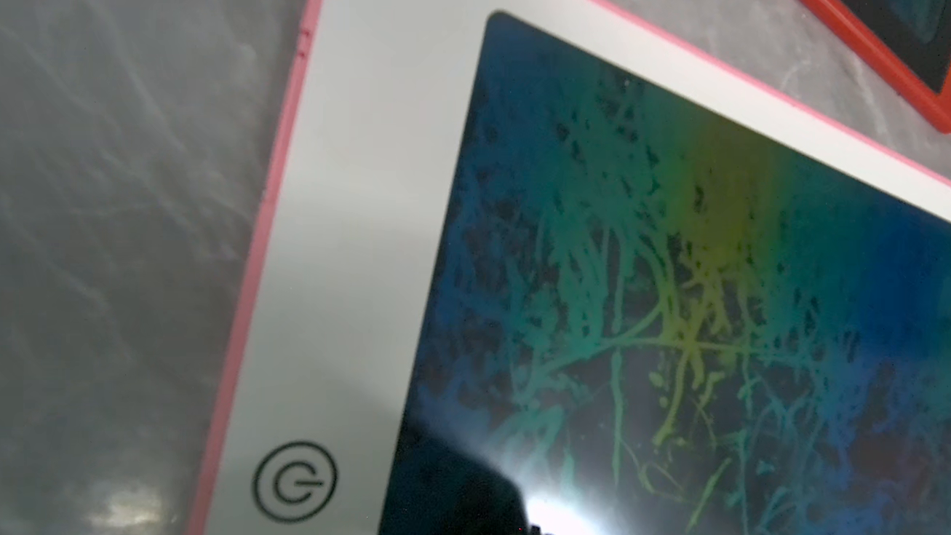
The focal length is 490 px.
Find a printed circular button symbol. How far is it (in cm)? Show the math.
Pixel: (294, 479)
Edge pixels: (268, 455), (321, 508)
Apparent span = sqrt((321 - 268)^2 + (508 - 455)^2) = 75 px
Physical span: about 1.2 cm
Distance from the camera = focal length * physical span / apparent span = 490 * 1.2 / 75 = 7.8 cm
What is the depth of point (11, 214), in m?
0.067
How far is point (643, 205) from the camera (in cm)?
9.9
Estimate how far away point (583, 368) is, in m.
0.095
